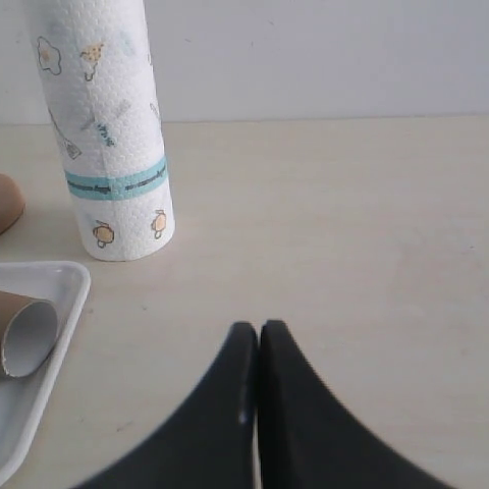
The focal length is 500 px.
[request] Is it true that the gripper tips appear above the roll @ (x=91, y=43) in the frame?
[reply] No.
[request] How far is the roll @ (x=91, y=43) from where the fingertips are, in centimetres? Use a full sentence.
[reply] The straight-line distance between the gripper tips and the roll @ (x=91, y=43) is 28.4 cm.
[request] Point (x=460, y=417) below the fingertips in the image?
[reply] Yes.
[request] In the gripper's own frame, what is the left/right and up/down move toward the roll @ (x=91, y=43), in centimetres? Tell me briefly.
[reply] Shift 10.9 cm to the left and 6.7 cm up.
